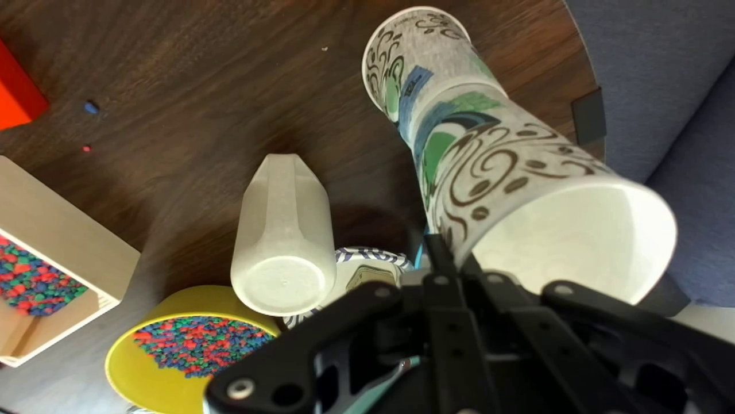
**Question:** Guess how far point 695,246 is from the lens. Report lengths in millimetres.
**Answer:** Approx. 1234 millimetres.

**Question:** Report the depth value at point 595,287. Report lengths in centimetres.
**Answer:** Approx. 18.0 centimetres.

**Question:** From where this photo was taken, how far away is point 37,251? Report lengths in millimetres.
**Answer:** Approx. 306 millimetres.

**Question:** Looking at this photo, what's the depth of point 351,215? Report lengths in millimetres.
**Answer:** Approx. 416 millimetres.

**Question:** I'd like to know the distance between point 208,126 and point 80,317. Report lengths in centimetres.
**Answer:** Approx. 19.8 centimetres.

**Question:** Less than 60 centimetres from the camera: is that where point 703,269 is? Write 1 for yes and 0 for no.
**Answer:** 0

